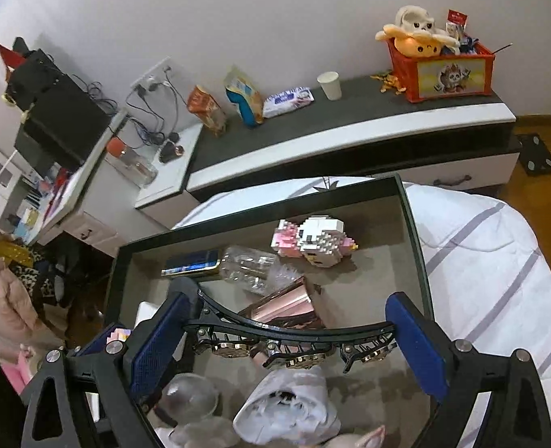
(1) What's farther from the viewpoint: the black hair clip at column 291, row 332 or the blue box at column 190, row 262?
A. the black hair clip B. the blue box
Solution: B
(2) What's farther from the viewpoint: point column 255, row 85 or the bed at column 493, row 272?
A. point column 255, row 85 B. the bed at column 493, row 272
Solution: A
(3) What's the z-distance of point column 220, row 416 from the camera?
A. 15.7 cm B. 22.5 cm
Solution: A
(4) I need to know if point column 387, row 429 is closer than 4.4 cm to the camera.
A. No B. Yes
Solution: A
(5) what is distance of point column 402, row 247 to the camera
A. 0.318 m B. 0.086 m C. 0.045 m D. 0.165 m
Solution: D
